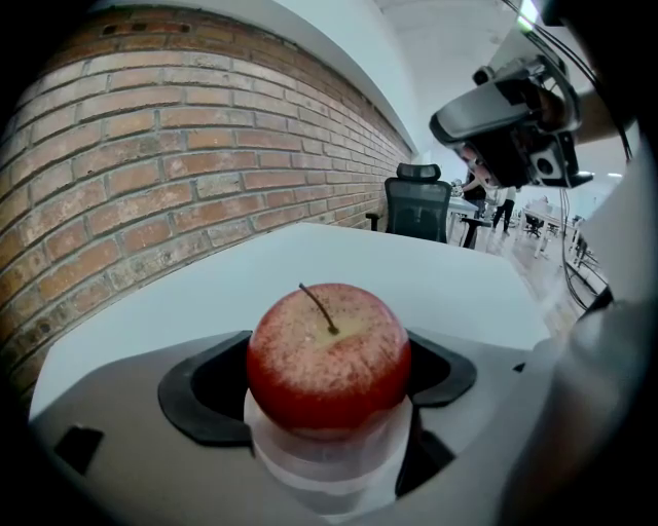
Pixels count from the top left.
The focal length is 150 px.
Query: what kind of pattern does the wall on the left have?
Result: it has rows of reddish-brown bricks with lighter mortar lines between them.
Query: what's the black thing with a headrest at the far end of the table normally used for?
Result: it's an office chair, used for sitting at a desk.
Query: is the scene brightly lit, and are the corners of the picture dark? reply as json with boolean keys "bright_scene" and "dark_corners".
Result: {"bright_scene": true, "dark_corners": true}
Query: Which has more distance from the camera: the spot at pixel (431,186) or the apple @ (329,348)?
Result: My answer is the spot at pixel (431,186).
